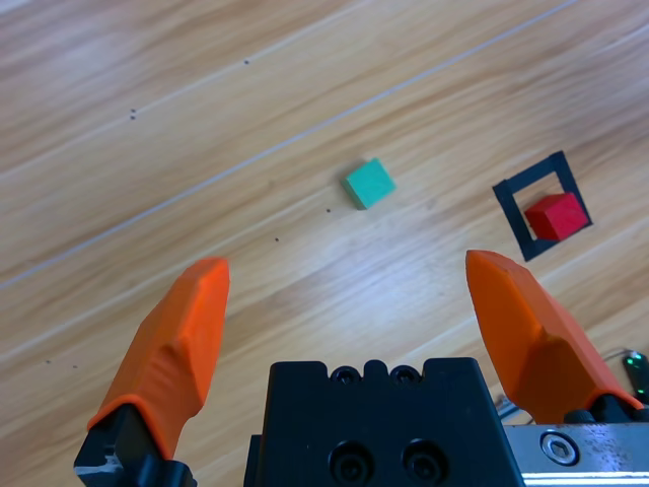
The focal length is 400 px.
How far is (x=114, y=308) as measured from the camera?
1.426ft

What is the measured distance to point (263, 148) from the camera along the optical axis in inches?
17.46

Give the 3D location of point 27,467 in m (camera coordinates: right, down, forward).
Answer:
(-0.323, 0.242, 0.432)

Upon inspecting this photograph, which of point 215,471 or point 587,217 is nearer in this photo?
point 215,471

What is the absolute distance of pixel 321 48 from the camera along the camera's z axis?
444 mm

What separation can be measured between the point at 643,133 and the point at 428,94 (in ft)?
0.932

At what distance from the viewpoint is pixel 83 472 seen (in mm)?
70

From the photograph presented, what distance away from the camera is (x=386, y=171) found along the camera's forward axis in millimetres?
419

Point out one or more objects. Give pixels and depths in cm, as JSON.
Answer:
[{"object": "teal-green cube", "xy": [370, 183], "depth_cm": 41.8}, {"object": "red cube", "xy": [557, 215], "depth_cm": 44.3}]

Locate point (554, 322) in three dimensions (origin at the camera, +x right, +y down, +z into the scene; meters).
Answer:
(0.054, 0.018, 0.093)

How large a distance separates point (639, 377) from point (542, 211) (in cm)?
26.4

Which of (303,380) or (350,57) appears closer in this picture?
(303,380)

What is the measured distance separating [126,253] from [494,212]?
0.426m

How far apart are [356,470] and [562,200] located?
46.8 cm

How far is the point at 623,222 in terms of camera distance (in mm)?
500

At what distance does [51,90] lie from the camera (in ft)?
1.361

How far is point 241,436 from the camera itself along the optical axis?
1.505ft
